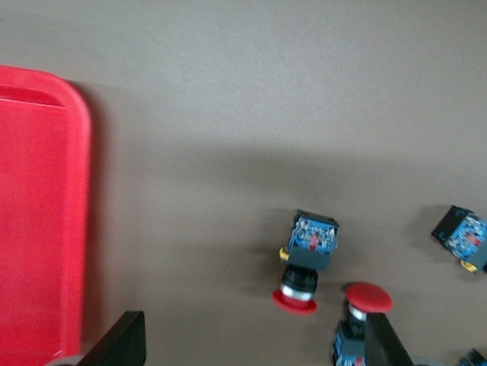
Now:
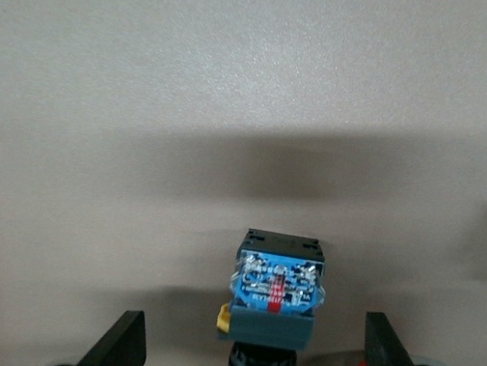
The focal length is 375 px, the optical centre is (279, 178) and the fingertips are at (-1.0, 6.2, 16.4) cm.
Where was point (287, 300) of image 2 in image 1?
[319, 245]
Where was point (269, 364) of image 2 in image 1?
[306, 277]
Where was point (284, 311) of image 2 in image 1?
[317, 250]
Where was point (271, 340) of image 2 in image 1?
[309, 264]
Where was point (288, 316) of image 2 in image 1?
[318, 252]
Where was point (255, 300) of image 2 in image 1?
[303, 243]
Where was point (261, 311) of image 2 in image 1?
[306, 249]
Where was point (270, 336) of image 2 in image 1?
[309, 262]
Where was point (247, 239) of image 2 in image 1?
[299, 214]
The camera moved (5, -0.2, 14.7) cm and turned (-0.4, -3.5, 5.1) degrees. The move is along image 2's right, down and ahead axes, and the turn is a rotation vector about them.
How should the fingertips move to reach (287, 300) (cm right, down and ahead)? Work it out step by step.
In image 1: (319, 245)
Lens distortion: small
Without the rotation = (319, 245) rotated by (0.4, 3.5, -5.1) degrees = (348, 238)
Shift in y = 238 - 300 = -62 px
Pixels from centre = 238 - 178 = 60 px
Depth = (focal length · move down - pixels from centre · move ahead) / shift = (375 · (-0.2) - 60 · 14.7) / (-62) = (-75 - 882) / (-62) = -957 / (-62) = 15.4 cm
Right of the camera = (x - centre x) · depth / focal length = (287 - 279) · 15.4 / 375 = 0.3 cm
Down from the camera = (y - centre y) · depth / focal length = (300 - 178) · 15.4 / 375 = 5.0 cm
Offset = (right, down, depth) - fingertips = (0.3, 5.0, 15.4) - (-1.0, 6.2, 16.4) = (1.3, -1.2, -1.0) cm
Would closing now pinch that exact spot? maybe
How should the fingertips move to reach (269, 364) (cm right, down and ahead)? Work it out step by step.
In image 1: (306, 277)
Lens distortion: small
Without the rotation = (306, 277) rotated by (0.4, 3.5, -5.1) degrees = (338, 271)
Shift in y = 271 - 364 = -93 px
Pixels from centre = 271 - 178 = 93 px
Depth = (focal length · move down - pixels from centre · move ahead) / shift = (375 · (-0.2) - 93 · 14.7) / (-93) = (-75 - 1367.1) / (-93) = -1442.1 / (-93) = 15.5 cm
Right of the camera = (x - centre x) · depth / focal length = (269 - 279) · 15.5 / 375 = -0.4 cm
Down from the camera = (y - centre y) · depth / focal length = (364 - 178) · 15.5 / 375 = 7.7 cm
Offset = (right, down, depth) - fingertips = (-0.4, 7.7, 15.5) - (-1.0, 6.2, 16.4) = (0.6, 1.5, -0.9) cm
Would closing now pinch that exact spot? maybe
